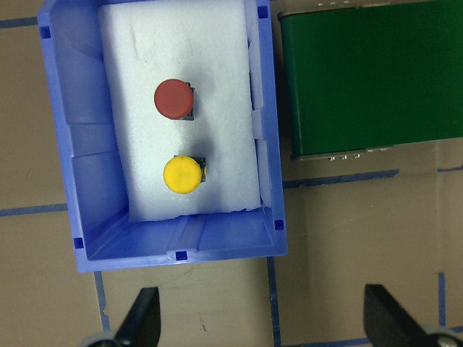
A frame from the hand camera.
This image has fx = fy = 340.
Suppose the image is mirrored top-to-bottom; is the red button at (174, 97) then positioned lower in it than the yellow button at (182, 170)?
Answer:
Yes.
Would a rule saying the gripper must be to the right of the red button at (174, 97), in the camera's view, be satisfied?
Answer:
Yes.
